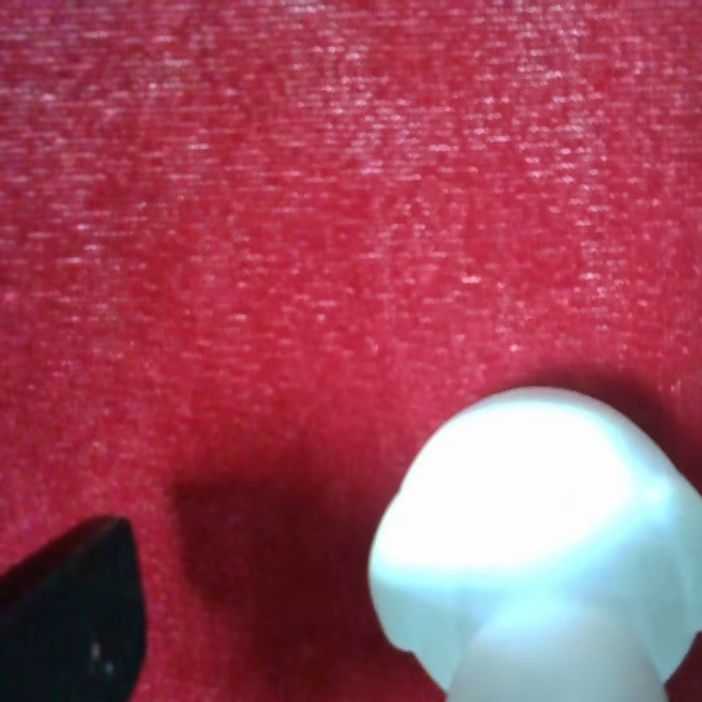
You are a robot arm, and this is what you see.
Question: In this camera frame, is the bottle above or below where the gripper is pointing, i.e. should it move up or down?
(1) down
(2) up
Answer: 2

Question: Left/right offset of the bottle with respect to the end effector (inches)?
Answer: Right 0.2 inches

